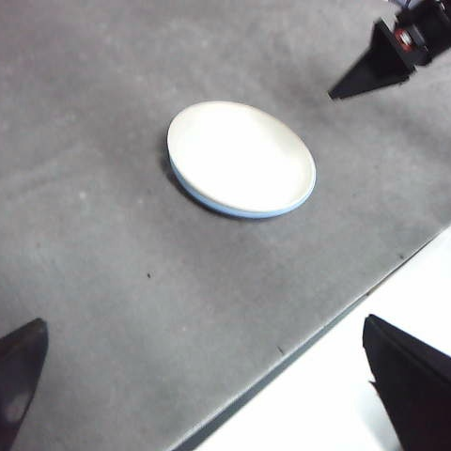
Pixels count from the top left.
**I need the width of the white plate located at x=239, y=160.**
Around 198 mm

